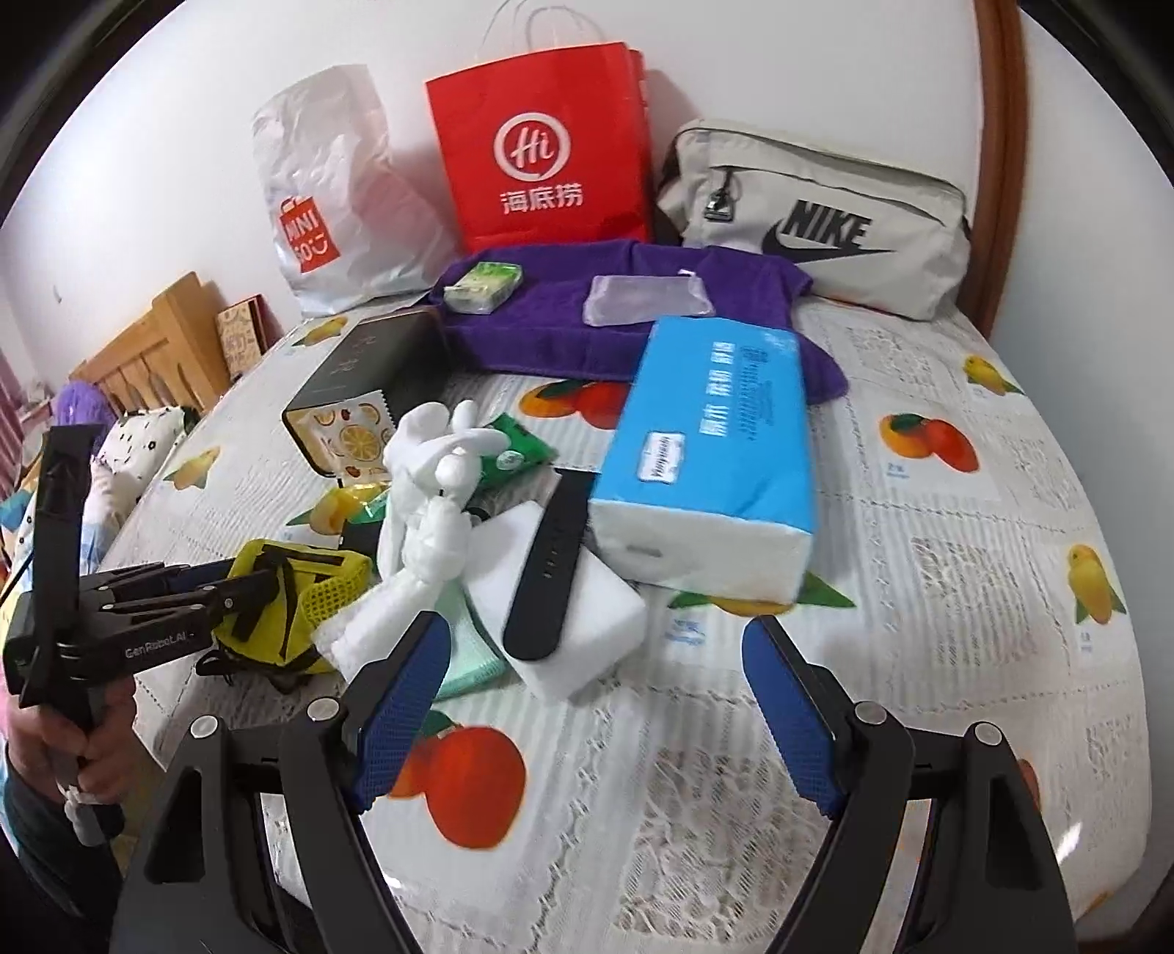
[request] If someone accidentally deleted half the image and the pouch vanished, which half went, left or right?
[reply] left
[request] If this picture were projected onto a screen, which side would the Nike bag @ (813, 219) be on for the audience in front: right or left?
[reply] right
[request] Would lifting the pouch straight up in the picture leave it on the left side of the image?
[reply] yes
